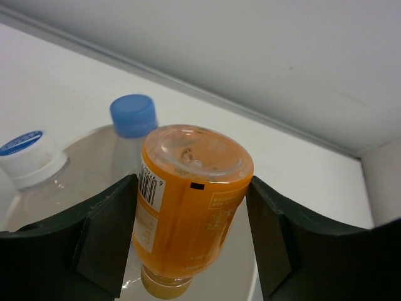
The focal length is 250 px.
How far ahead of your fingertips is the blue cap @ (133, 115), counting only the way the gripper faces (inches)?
2 in.
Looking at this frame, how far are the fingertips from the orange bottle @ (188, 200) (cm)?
4 cm.
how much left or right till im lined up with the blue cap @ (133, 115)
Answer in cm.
Left 4 cm.
